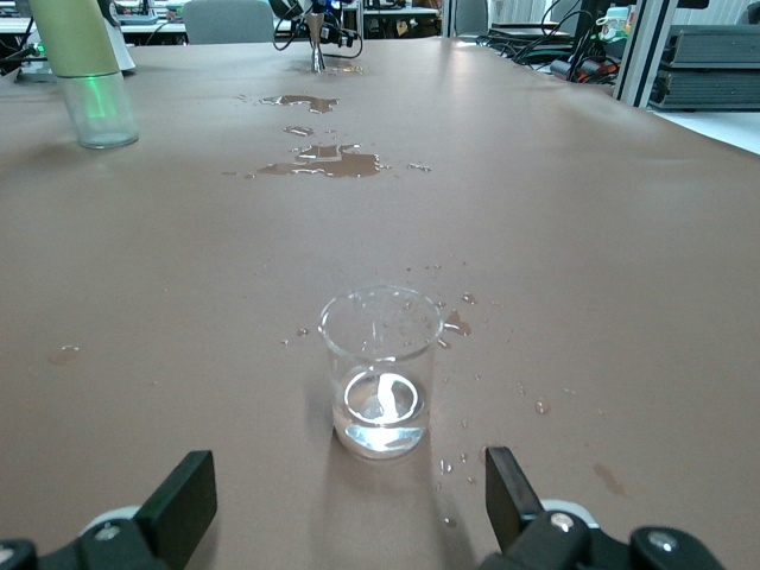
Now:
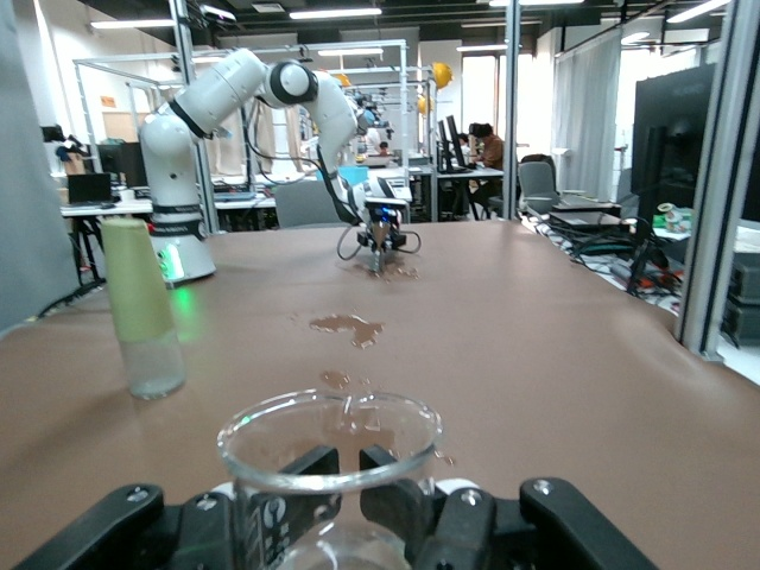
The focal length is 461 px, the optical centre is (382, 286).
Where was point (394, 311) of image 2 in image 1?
[346, 92]
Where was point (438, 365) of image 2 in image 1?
[399, 121]
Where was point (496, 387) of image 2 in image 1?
[458, 131]
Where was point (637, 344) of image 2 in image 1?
[579, 107]
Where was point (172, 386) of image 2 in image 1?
[126, 138]
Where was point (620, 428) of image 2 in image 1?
[569, 148]
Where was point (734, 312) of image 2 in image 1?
[664, 79]
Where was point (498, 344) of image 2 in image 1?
[453, 109]
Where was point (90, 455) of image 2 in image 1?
[57, 181]
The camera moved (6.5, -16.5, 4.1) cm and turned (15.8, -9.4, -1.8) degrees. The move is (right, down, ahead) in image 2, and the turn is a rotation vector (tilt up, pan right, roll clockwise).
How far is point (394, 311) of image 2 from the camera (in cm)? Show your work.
Same point in image 1: (346, 92)
Lens distortion: small
Without the rotation = (346, 92) rotated by (-15.8, 9.4, 1.8) degrees = (426, 229)
Disparity in y = 229 - 311 = -82 px
Pixels from centre = 229 - 286 = -57 px
Depth = (focal length * move down - pixels from centre * move ahead) / disparity = (461 * (-16.5) - (-57) * 4.1) / (-82) = (-7606.5 - (-233.7)) / (-82) = -7372.8 / (-82) = 89.9 cm
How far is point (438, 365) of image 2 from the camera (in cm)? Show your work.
Same point in image 1: (399, 121)
Lens distortion: small
Without the rotation = (399, 121) rotated by (-15.8, 9.4, 1.8) degrees = (476, 255)
Disparity in y = 255 - 365 = -110 px
Pixels from centre = 255 - 286 = -31 px
Depth = (focal length * move down - pixels from centre * move ahead) / disparity = (461 * (-16.5) - (-31) * 4.1) / (-110) = (-7606.5 - (-127.1)) / (-110) = -7479.4 / (-110) = 68.0 cm
